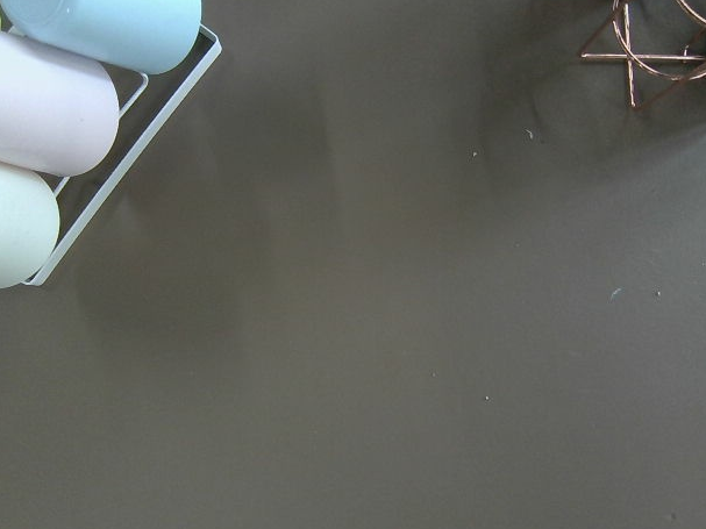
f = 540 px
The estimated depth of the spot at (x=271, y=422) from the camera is 38.9 cm.
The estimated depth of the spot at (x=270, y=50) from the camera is 41.5 cm.
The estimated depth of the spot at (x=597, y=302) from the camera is 40.8 cm.
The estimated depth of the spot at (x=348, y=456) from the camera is 38.9 cm.
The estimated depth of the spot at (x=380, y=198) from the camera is 40.8 cm.
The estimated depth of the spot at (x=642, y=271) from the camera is 41.2 cm.
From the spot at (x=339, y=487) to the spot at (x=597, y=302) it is 23.5 cm.
